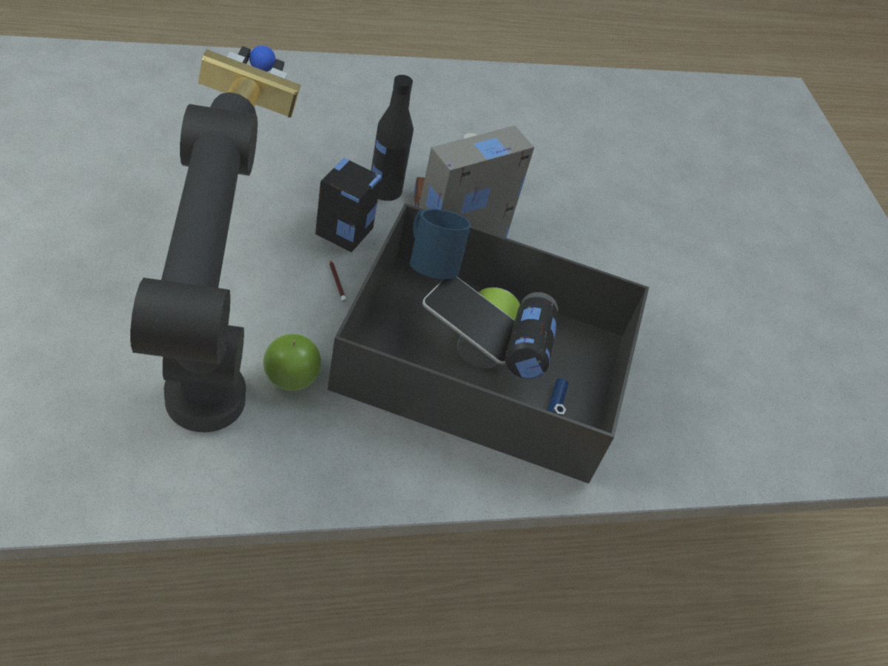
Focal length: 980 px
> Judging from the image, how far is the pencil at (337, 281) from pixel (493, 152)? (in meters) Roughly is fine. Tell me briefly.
Roughly 0.3 meters in a straight line.
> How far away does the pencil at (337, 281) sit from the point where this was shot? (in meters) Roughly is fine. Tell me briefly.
Looks like 1.5 meters.
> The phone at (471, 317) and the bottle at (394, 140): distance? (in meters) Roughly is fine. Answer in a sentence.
They're about 0.4 meters apart.
